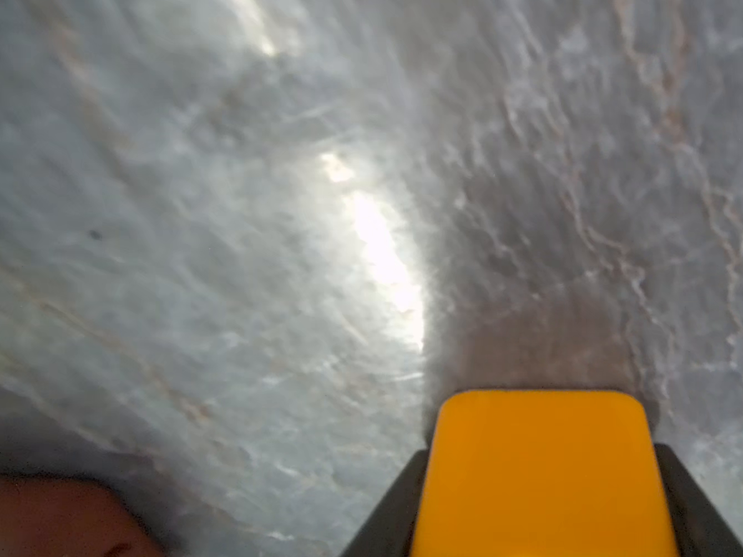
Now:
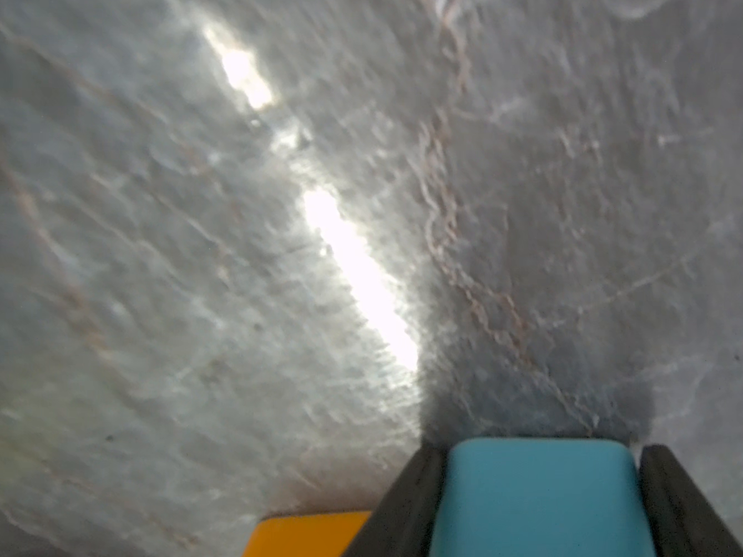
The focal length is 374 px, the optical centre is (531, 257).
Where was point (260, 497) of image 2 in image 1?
[288, 349]
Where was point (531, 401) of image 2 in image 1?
[665, 201]
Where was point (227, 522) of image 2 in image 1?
[246, 386]
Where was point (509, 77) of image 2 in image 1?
out of view
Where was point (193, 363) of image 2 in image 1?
[202, 97]
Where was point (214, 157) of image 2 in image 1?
out of view
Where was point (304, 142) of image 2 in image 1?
out of view
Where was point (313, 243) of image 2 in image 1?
out of view
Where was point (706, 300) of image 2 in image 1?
out of view
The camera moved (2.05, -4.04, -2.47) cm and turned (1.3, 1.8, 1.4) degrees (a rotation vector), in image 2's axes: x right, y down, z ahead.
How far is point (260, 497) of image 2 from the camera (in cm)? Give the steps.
Same point in image 1: (288, 349)
Lens distortion: small, but non-square pixels can throw off triangulation
Depth ≈ 10.2 cm
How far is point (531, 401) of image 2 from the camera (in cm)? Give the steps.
Same point in image 1: (665, 201)
Lens distortion: small, but non-square pixels can throw off triangulation
Depth ≈ 8.9 cm
